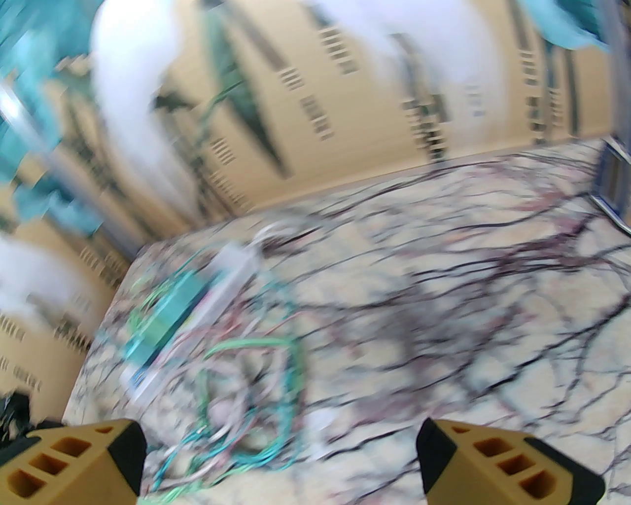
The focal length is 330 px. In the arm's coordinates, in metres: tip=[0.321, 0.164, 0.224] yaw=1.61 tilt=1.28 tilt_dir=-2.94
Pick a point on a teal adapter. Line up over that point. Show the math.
Teal adapter: at (176, 306)
Spot straight below the gripper: (407, 465)
Error right in the picture ≈ -0.277 m
Error up in the picture ≈ 0.243 m
Picture right, in the arm's axes = (cos(yaw), sin(yaw)) = (cos(1.61), sin(1.61)) = (-0.039, 0.999)
Picture up, in the arm's axes = (-sin(yaw), cos(yaw)) = (-0.999, -0.039)
Move = error right × picture right + error up × picture up = -0.277 × (-0.039, 0.999) + 0.243 × (-0.999, -0.039) = (-0.232, -0.286) m
Target = tip + move = (0.321, 0.164) + (-0.232, -0.286) = (0.089, -0.122) m
Length of the move = √((-0.232)² + (-0.286)²) = 0.368 m
Lined up to begin with (within 0.02 m)? 0.368 ≥ 0.02, so no
